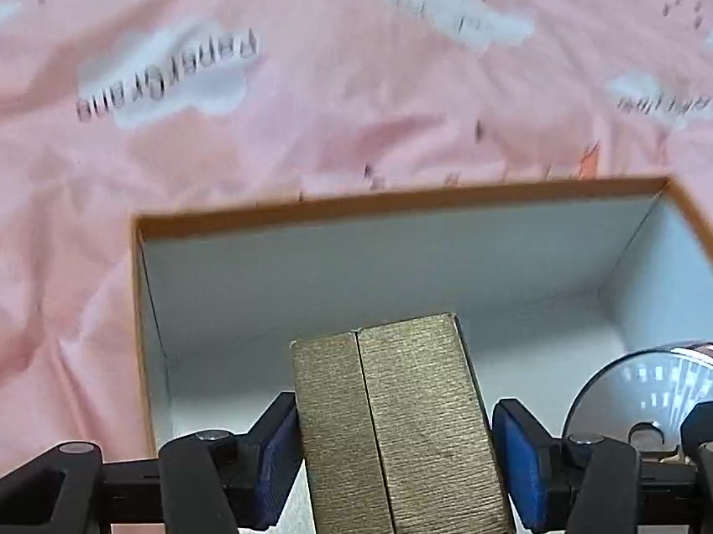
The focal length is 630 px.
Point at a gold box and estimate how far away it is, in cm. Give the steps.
Location: (409, 499)
Opposite edges: (307, 469), (489, 434)
Span in the image = sqrt((489 - 307)^2 + (469 - 434)^2) = 185 px
Real span ≈ 4.0 cm
Depth = focal length * real span / span in the image = 630 * 4.0 / 185 = 13.6 cm
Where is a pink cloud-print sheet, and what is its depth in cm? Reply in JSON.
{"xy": [49, 74], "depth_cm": 47.0}
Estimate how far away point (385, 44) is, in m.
0.547
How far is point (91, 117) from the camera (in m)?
0.485
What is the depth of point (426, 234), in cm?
31.3
